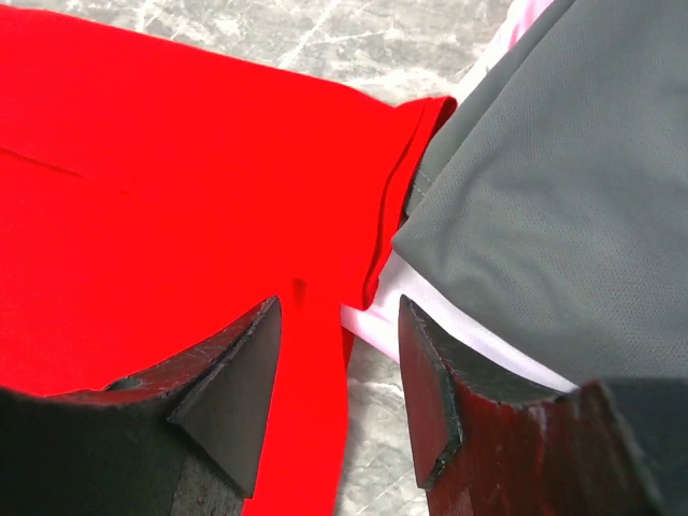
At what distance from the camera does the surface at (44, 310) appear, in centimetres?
30.7 centimetres

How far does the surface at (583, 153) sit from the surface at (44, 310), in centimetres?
35.7 centimetres

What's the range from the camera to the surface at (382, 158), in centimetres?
21.4 centimetres

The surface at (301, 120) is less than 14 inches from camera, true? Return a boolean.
true

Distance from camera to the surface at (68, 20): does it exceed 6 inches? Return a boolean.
true

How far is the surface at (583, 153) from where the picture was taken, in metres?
0.173 metres

